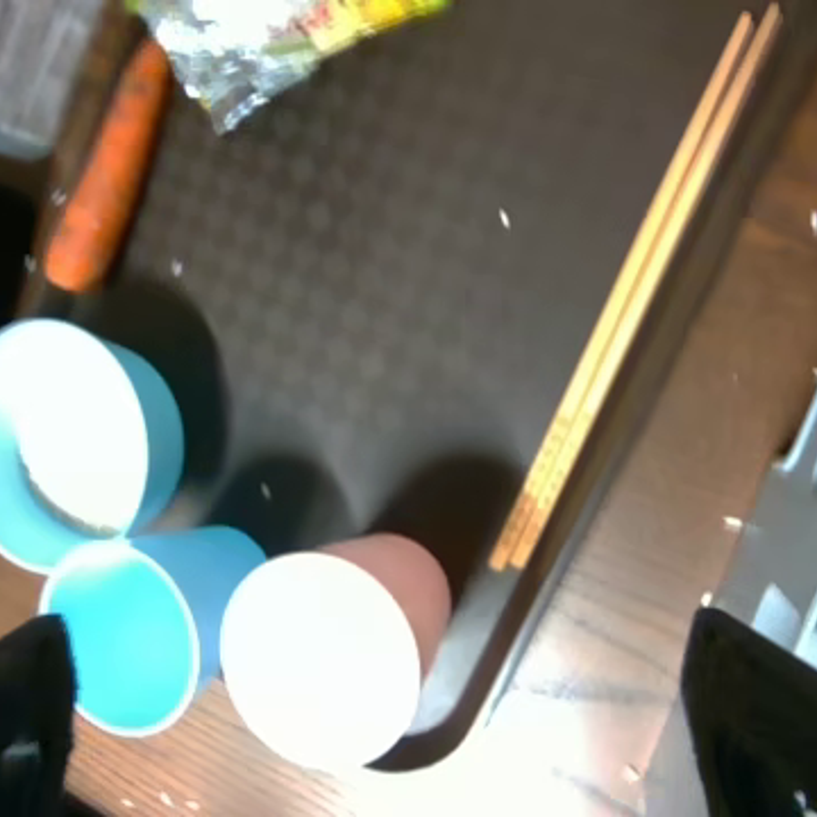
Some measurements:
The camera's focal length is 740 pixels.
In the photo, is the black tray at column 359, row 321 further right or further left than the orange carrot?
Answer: Right
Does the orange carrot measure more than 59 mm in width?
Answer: Nope
